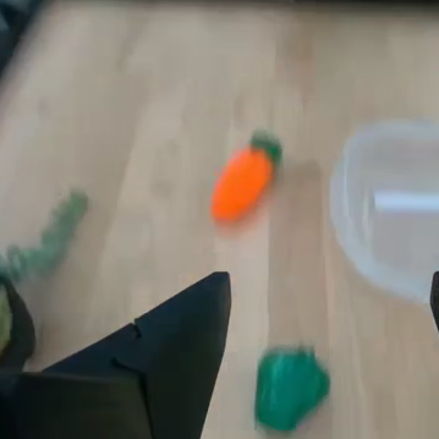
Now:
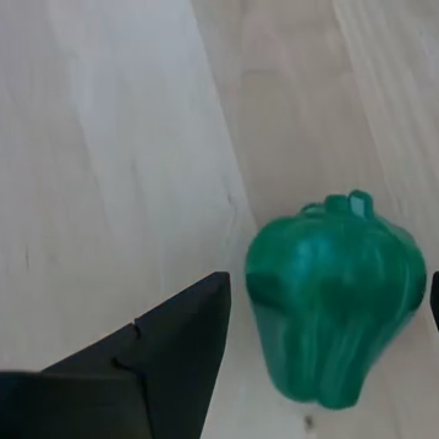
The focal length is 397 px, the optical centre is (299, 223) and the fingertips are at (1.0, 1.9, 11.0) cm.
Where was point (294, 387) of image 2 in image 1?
[262, 414]
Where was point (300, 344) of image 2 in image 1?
[269, 397]
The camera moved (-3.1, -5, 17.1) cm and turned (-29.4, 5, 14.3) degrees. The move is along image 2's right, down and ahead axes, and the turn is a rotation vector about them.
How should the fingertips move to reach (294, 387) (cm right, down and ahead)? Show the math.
In image 1: (262, 414)
Lens distortion: small
Without the rotation = (262, 414) rotated by (29.4, -5, -14.3) degrees = (252, 207)
Disparity in y = 207 - 387 = -180 px
Pixels from centre = 207 - 223 = -16 px
Depth = (focal length × move down - pixels from centre × move ahead) / disparity = (397 × (-5) - (-16) × 17.1) / (-180) = (-1985 - (-273.6)) / (-180) = -1711.4 / (-180) = 9.5 cm
Right of the camera = (x - centre x) × depth / focal length = (294 - 299) × 9.5 / 397 = -0.1 cm
Down from the camera = (y - centre y) × depth / focal length = (387 - 223) × 9.5 / 397 = 3.9 cm
Offset = (right, down, depth) - fingertips = (-0.1, 3.9, 9.5) - (1.0, 1.9, 11.0) = (-1.1, 2.0, -1.5) cm
If I closed now, would that point be between the fingertips? maybe
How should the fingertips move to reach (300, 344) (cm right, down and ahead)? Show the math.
In image 1: (269, 397)
Lens distortion: small
Without the rotation = (269, 397) rotated by (29.4, -5, -14.3) degrees = (254, 191)
Disparity in y = 191 - 344 = -153 px
Pixels from centre = 191 - 223 = -32 px
Depth = (focal length × move down - pixels from centre × move ahead) / disparity = (397 × (-5) - (-32) × 17.1) / (-153) = (-1985 - (-547.2)) / (-153) = -1437.8 / (-153) = 9.4 cm
Right of the camera = (x - centre x) × depth / focal length = (300 - 299) × 9.4 / 397 = 0.0 cm
Down from the camera = (y - centre y) × depth / focal length = (344 - 223) × 9.4 / 397 = 2.9 cm
Offset = (right, down, depth) - fingertips = (0.0, 2.9, 9.4) - (1.0, 1.9, 11.0) = (-1.0, 1.0, -1.6) cm
If I closed now, would that point be between the fingertips? yes
